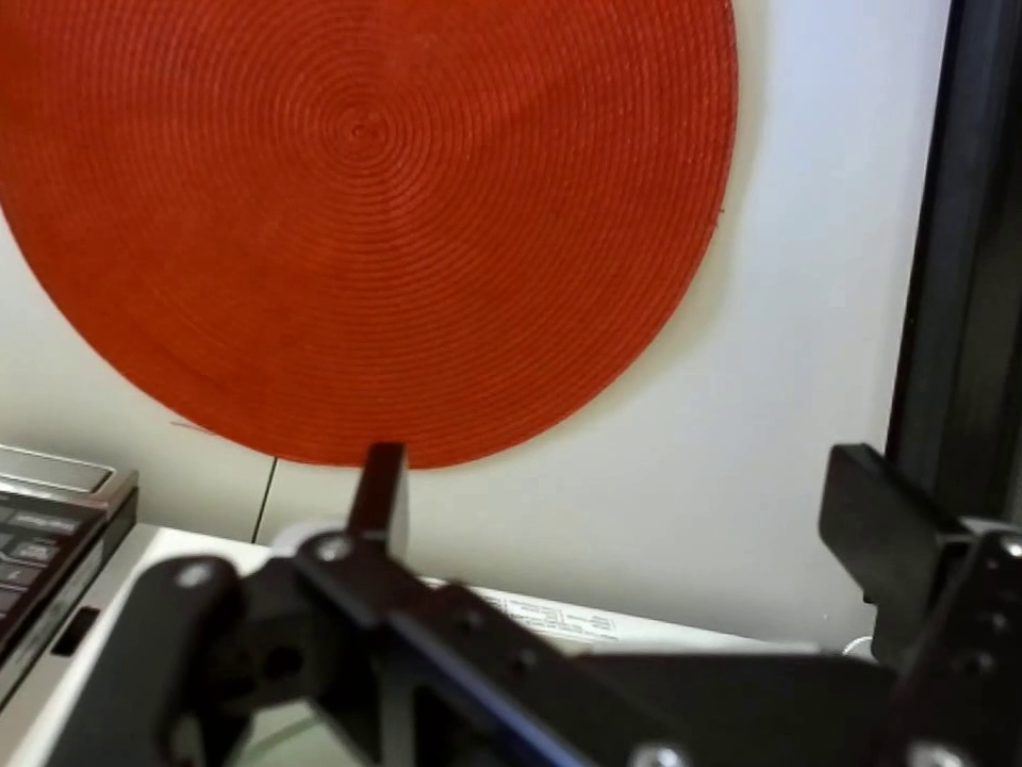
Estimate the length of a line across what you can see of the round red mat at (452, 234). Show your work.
Physical size ≈ 36.2 cm
Edges: (13, 234), (712, 234)
Size in pixels = 712 − 13 = 699 px
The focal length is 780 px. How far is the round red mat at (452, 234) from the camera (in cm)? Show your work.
Depth = focal length × physical size / size in pixels = 780 × 36.2 / 699 = 40.4 cm
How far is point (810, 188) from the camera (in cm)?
40.9
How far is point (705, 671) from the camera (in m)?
0.092
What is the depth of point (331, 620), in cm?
10.6
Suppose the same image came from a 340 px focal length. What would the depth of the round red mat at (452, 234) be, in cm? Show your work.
Depth = focal length × physical size / size in pixels = 340 × 36.2 / 699 = 17.6 cm
